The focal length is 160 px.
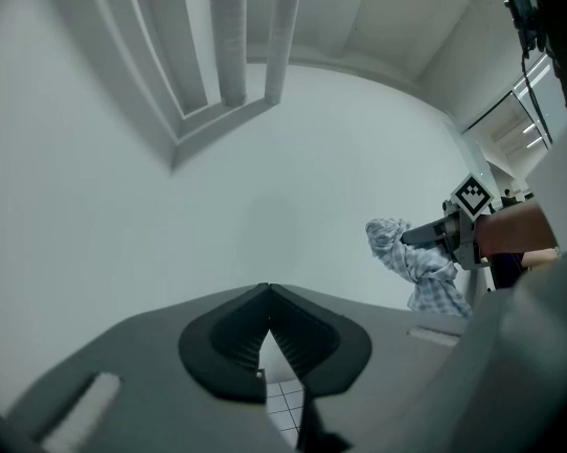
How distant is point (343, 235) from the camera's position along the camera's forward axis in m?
0.637

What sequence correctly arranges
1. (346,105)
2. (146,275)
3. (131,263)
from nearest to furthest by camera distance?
1. (131,263)
2. (146,275)
3. (346,105)

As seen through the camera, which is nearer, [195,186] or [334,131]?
[195,186]

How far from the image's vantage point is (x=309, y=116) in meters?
0.751

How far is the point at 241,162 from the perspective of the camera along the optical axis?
2.084 ft

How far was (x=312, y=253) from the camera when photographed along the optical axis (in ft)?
1.979

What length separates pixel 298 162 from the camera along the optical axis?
675mm

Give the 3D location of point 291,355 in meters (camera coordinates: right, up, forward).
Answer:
(0.007, -0.089, 0.095)

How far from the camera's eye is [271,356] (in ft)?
1.655

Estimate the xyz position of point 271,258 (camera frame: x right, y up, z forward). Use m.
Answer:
(-0.043, -0.120, 0.577)

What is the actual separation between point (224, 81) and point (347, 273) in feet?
3.409

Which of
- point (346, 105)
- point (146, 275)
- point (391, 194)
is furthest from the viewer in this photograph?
point (346, 105)

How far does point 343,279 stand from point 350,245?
0.142m

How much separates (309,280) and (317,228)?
203 mm

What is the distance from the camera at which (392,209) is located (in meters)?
0.704

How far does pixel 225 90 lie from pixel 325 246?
2.927ft

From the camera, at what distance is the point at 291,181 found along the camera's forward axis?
0.650m

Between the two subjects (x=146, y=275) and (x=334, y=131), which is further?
(x=334, y=131)

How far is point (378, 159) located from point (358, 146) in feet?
0.431

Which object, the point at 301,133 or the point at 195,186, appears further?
the point at 301,133

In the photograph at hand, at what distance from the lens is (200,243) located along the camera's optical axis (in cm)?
54.6

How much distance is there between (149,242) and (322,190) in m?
0.695

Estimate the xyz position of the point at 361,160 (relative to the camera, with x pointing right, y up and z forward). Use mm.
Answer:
(407, 330, 734)
